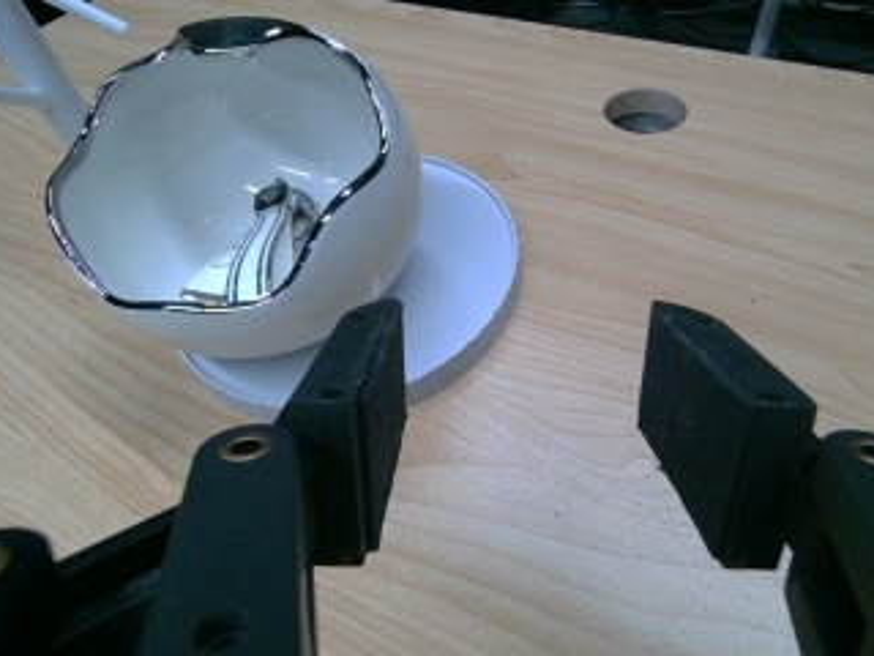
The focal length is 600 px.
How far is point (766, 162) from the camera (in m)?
0.323
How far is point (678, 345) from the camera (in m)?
0.091
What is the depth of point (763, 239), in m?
0.287
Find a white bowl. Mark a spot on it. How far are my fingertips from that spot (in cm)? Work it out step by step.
Where the fingertips would meet: pixel (523, 362), depth ≈ 11.2 cm
White bowl: pixel (249, 116), depth ≈ 25.7 cm
Ahead = object depth − fingertip depth = 25.7 − 11.2 = 14.5 cm
Right of the fingertips ≈ -10.8 cm
Down from the fingertips ≈ -9.8 cm
Distance = √(ahead² + right² + down²) = √(14.5² + (-10.8)² + (-9.8)²) = 20.6 cm
